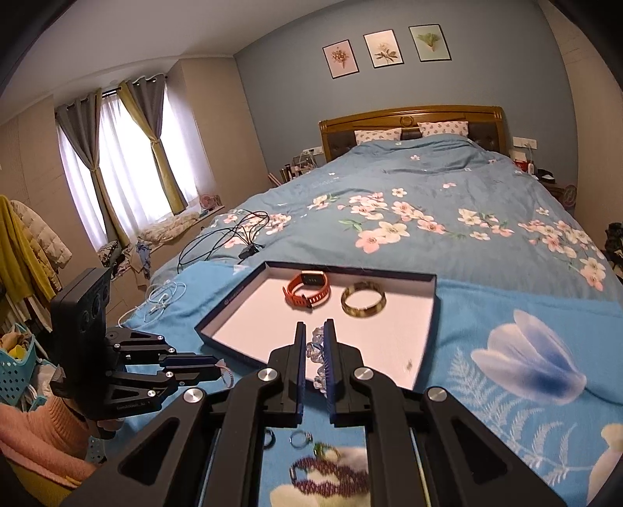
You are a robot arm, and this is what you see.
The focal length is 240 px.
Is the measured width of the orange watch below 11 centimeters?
Yes.
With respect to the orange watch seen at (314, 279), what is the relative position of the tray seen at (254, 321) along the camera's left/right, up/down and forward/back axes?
Left by 9.2 centimeters; down by 6.3 centimeters; back by 2.7 centimeters.
